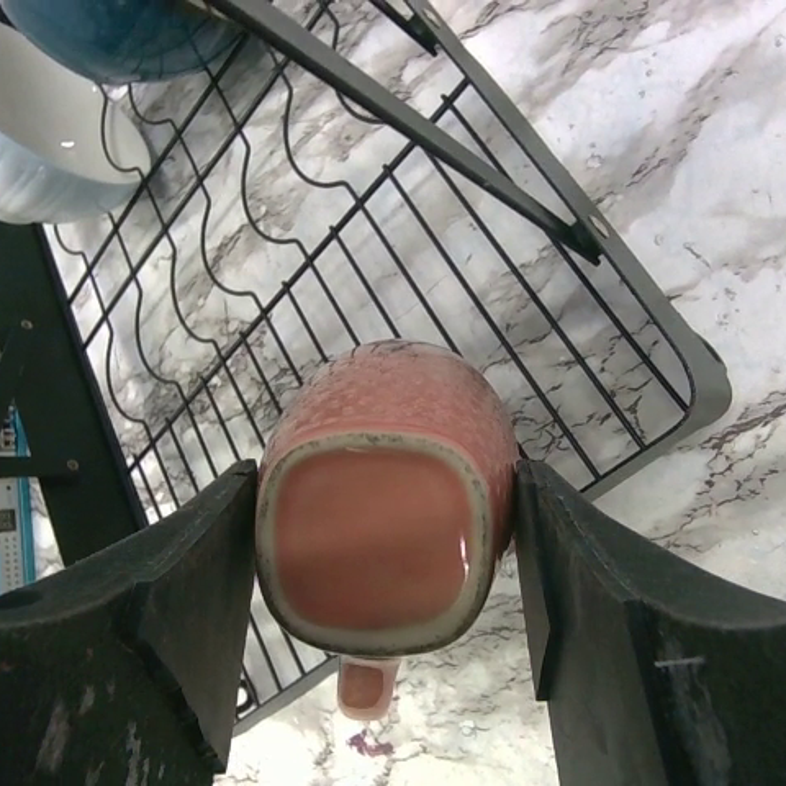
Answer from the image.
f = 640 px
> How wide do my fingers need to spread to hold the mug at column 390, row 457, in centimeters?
~6.8 cm
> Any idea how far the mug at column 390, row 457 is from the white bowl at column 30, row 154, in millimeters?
~264 mm
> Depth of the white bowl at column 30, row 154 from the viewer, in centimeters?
~28.2 cm
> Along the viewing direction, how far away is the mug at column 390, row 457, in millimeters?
~120 mm
